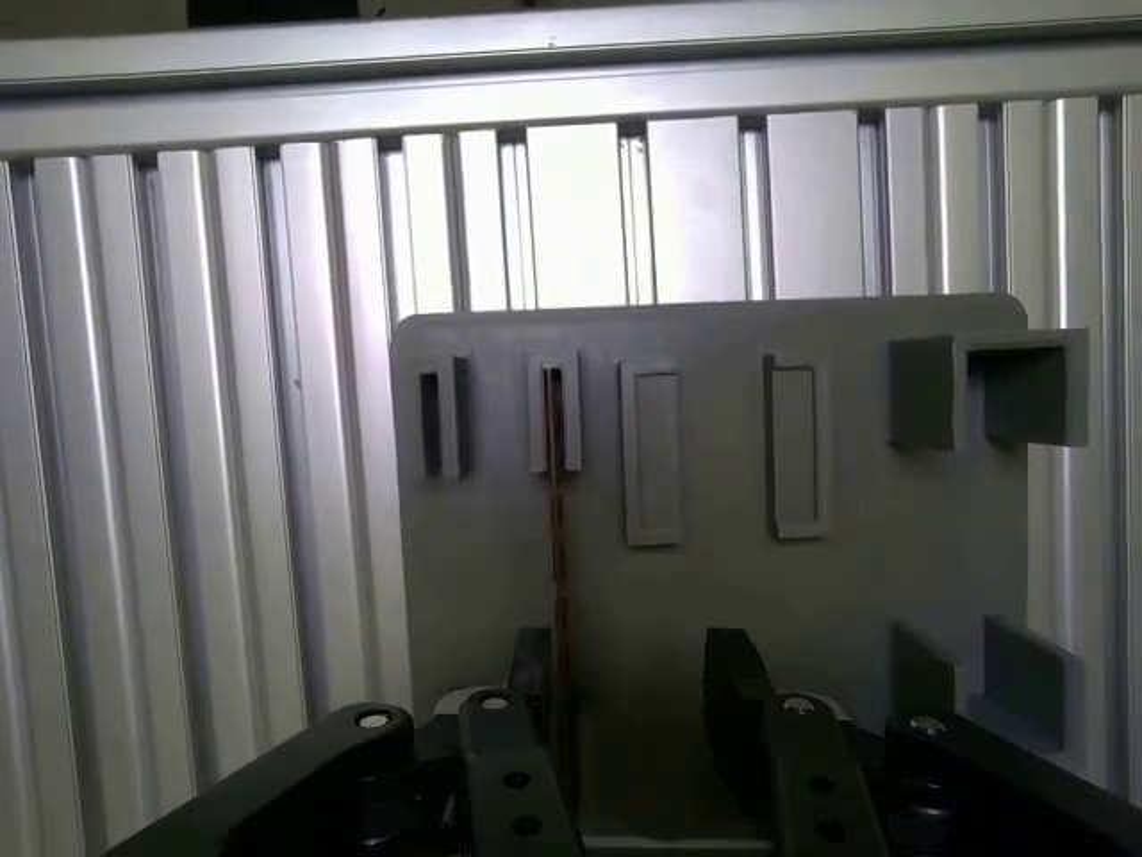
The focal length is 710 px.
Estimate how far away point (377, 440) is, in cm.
23.3
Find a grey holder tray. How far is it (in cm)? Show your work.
Location: (798, 472)
Endpoints: (405, 582), (1027, 557)
Size in the image = sqrt((1027 - 405)**2 + (582 - 557)**2) = 623 px
Physical size ~ 20.5 cm
Depth = focal length * physical size / size in the image = 710 * 20.5 / 623 = 23.4 cm
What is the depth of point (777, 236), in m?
0.23
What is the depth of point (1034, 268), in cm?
23.3
